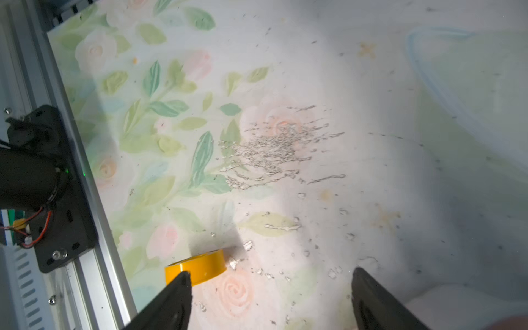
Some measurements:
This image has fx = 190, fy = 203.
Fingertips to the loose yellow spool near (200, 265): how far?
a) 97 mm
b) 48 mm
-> a
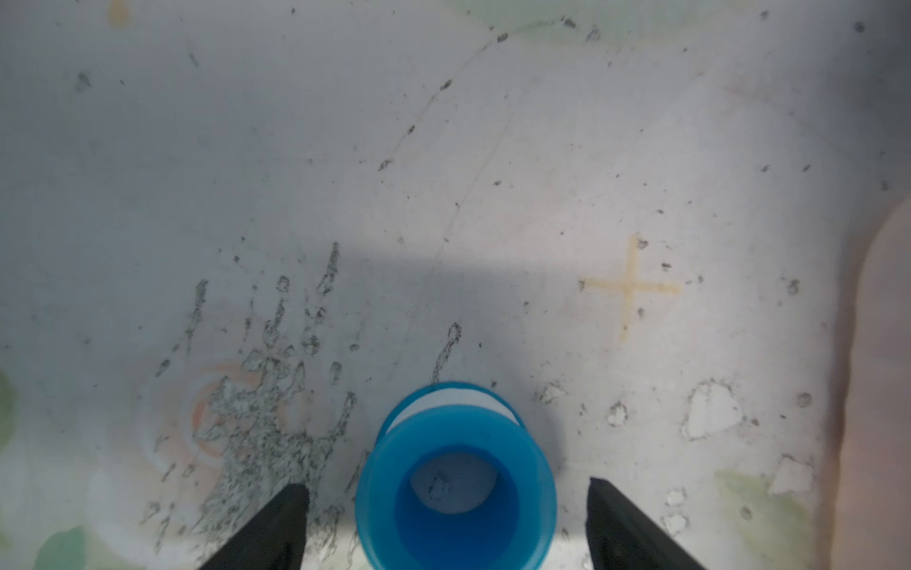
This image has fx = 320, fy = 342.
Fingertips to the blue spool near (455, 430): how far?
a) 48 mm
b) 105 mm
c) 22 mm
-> c
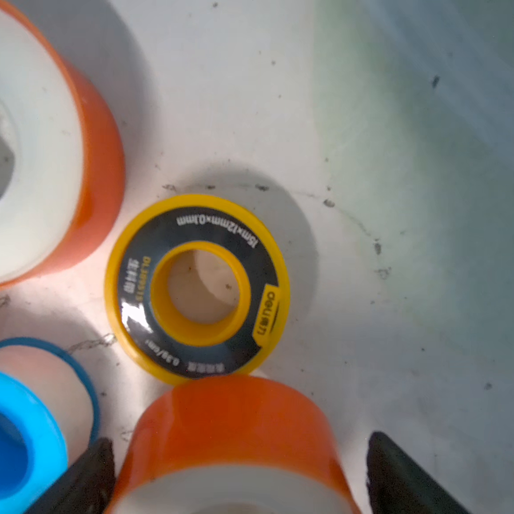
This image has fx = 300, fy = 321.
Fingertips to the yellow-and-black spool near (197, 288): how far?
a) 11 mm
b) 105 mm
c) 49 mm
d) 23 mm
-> c
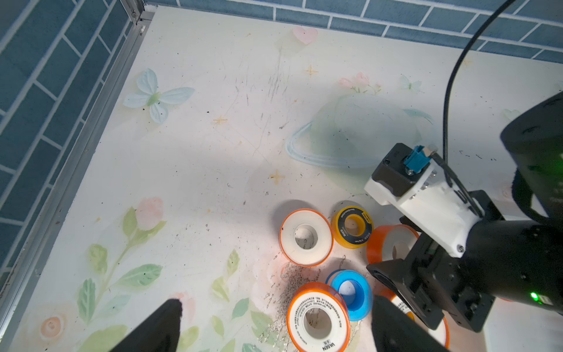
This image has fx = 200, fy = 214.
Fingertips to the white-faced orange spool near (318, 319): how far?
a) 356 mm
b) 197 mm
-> b
